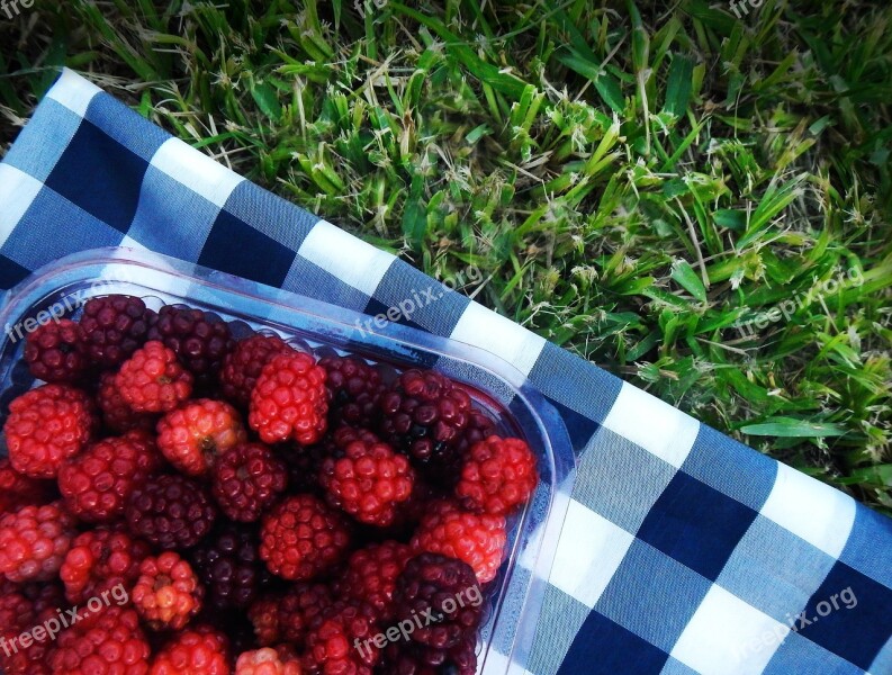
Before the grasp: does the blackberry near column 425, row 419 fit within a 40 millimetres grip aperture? yes
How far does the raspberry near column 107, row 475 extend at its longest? 25 millimetres
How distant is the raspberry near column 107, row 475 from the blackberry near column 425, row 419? 74 millimetres
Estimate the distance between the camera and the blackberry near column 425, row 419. 266 millimetres
